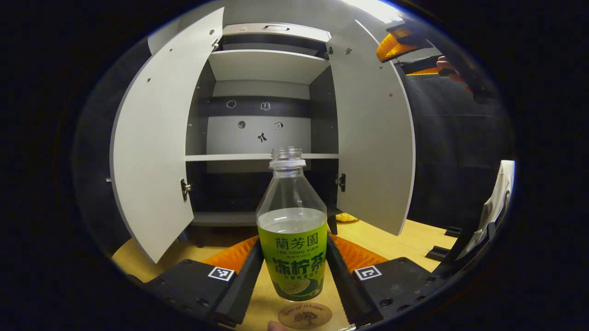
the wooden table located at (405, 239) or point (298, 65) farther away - Point (298, 65)
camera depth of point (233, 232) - 0.487 metres
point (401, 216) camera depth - 0.227 metres
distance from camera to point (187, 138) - 0.337 metres
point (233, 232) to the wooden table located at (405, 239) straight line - 0.648 metres
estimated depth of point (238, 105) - 0.601 metres
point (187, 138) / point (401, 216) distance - 0.584 metres
